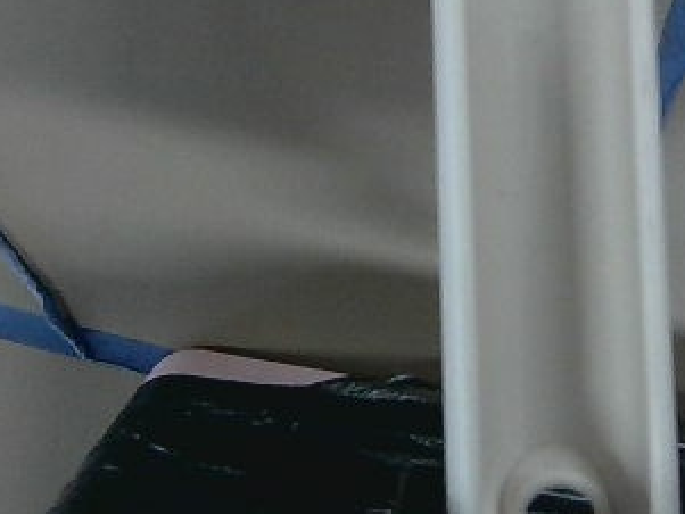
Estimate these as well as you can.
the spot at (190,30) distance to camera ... 25.1 centimeters.
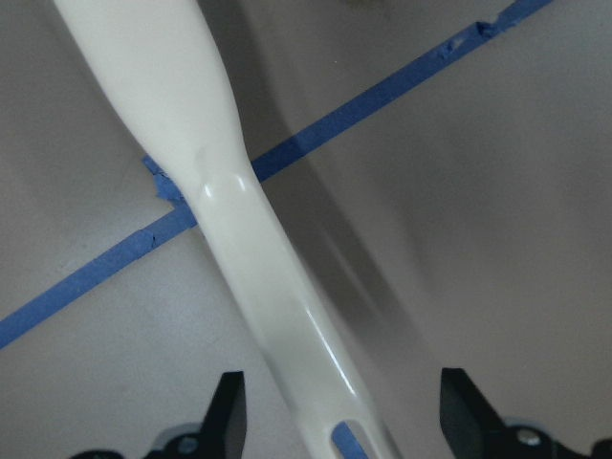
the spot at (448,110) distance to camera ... 20.5 centimeters.
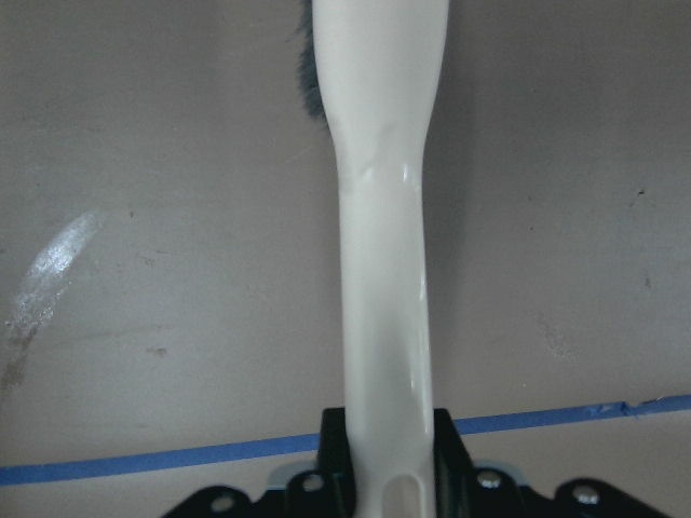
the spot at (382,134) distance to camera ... 13.7 centimeters.
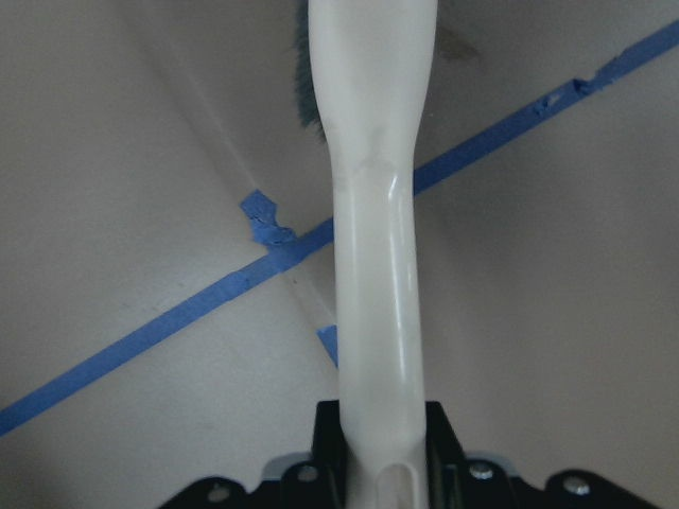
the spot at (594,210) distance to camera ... 23.5 centimeters.
